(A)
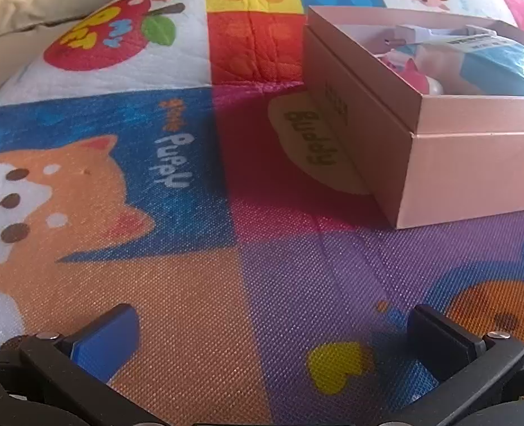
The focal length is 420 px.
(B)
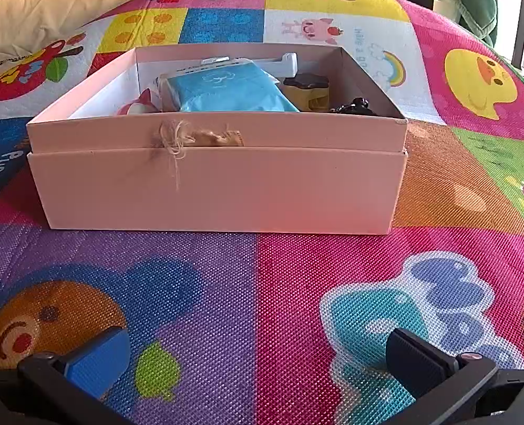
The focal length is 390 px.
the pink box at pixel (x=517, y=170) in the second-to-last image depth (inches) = 7.2
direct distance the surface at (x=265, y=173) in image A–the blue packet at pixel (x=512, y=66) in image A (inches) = 6.1
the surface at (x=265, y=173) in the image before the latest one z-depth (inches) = 9.4
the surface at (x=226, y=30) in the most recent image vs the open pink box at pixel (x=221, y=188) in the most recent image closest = open pink box at pixel (x=221, y=188) in the most recent image
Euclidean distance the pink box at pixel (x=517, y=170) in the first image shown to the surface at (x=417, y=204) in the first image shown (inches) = 2.3
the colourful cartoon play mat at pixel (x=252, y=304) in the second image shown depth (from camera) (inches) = 6.8
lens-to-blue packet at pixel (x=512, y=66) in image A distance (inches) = 7.6
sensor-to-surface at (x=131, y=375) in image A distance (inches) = 5.4
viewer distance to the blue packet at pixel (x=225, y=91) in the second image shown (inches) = 8.1
